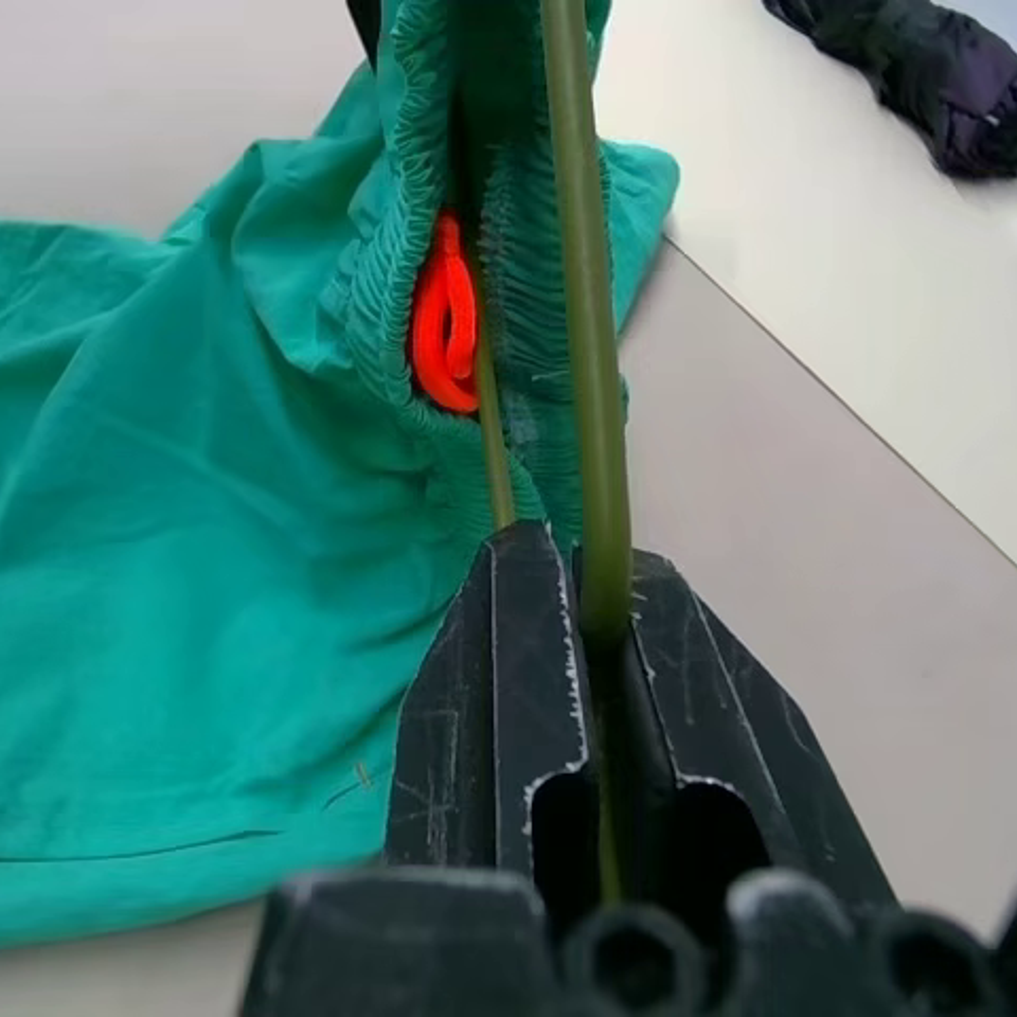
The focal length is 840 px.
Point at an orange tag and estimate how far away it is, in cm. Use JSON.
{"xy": [445, 318], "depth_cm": 13.6}
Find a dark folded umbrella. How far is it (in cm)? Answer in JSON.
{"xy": [931, 77], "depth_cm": 49.9}
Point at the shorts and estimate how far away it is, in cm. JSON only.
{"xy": [90, 530], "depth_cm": 24.7}
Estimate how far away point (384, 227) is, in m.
0.14
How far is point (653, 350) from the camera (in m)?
0.36
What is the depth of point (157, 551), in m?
0.25
